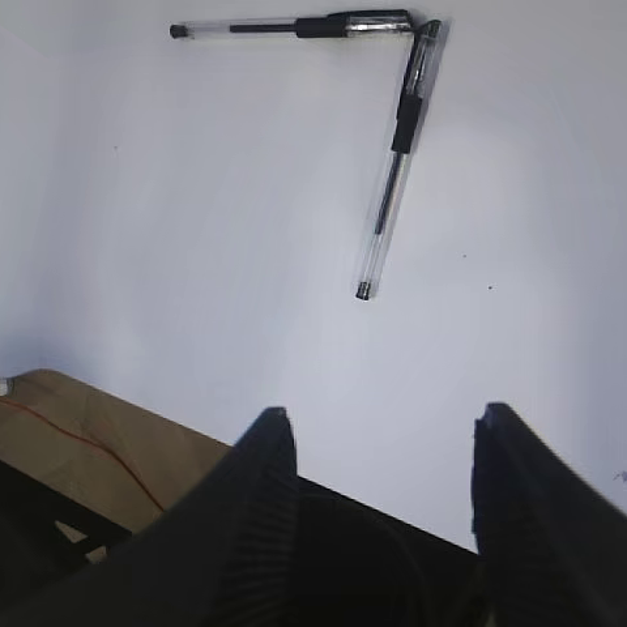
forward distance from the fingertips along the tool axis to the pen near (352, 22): 27.4 cm
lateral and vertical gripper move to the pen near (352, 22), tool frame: left 0.9 cm, up 6.0 cm
